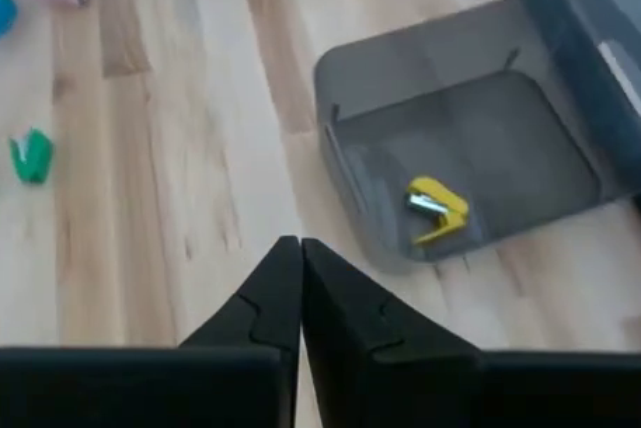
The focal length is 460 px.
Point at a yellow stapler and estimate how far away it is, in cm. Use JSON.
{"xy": [432, 198], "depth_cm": 30.3}
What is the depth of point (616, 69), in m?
0.290
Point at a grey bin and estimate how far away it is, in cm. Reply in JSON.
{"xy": [473, 100], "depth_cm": 35.0}
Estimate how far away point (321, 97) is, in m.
0.290
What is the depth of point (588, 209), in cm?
29.7
